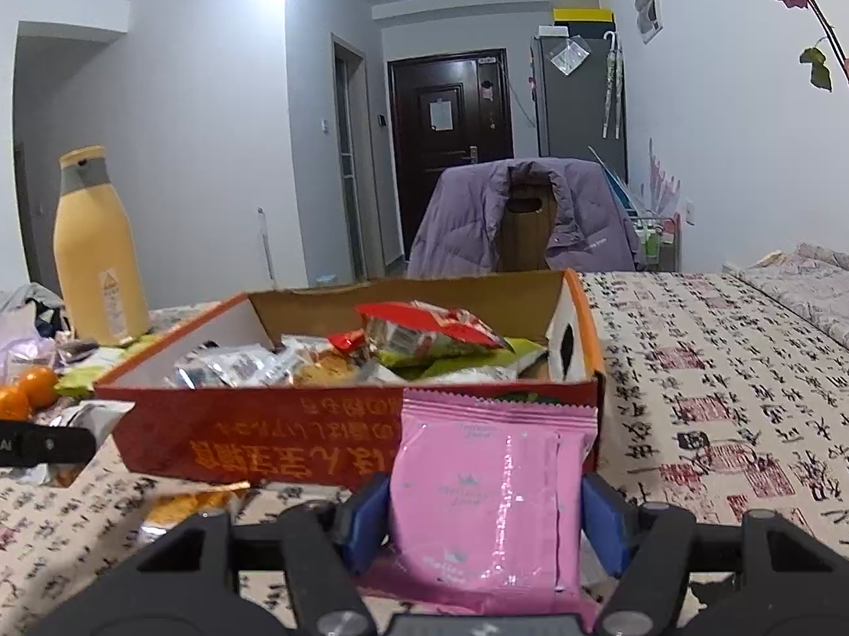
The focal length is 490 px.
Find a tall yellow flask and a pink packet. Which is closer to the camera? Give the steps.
Tall yellow flask: at (99, 278), depth ≈ 52.4 cm
Pink packet: at (487, 475), depth ≈ 12.8 cm
Comparison: 12.8 < 52.4
Answer: pink packet
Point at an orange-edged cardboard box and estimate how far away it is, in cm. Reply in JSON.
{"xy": [327, 434], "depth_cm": 23.8}
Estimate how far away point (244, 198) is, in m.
2.558
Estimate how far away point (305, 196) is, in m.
2.686
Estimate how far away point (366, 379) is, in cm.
30.1
